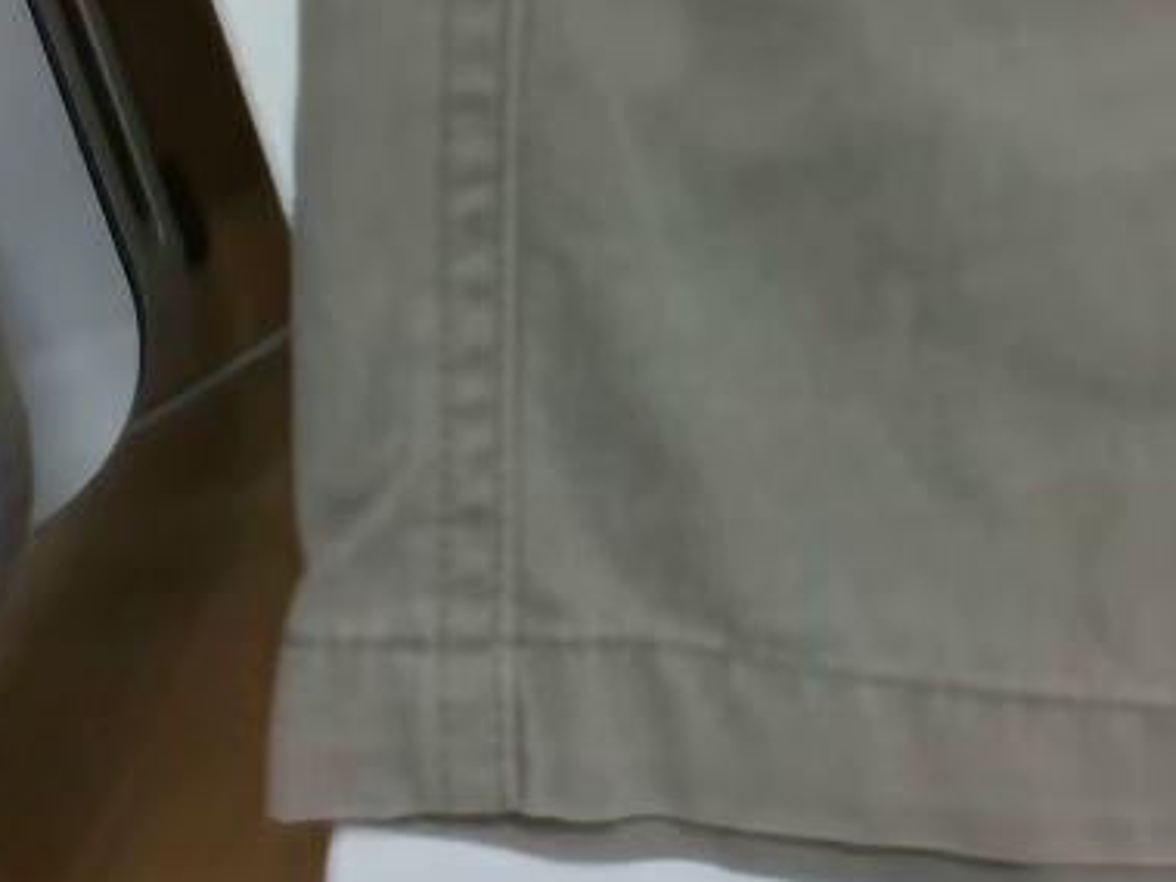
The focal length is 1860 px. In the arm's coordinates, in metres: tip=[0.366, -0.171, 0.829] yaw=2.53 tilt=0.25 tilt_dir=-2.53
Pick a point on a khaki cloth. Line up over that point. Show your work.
Khaki cloth: at (963, 131)
Going straight down, the gripper lands at: (588, 434)
Gap right in the image ≈ 0.043 m
Gap up in the image ≈ 0.034 m
Image right, in the arm's axes = (cos(yaw), sin(yaw)) = (cos(2.53), sin(2.53)) = (-0.819, 0.574)
Image up, in the arm's axes = (-sin(yaw), cos(yaw)) = (-0.574, -0.819)
Move = gap right × image right + gap up × image up = 0.043 × (-0.819, 0.574) + 0.034 × (-0.574, -0.819) = (-0.055, -0.003) m
Goal = tip + move = (0.366, -0.171) + (-0.055, -0.003) = (0.311, -0.174) m
Distance to move = √((-0.055)² + (-0.003)²) = 0.055 m
Lined up already (within 0.02 m)? 0.055 ≥ 0.02, so no
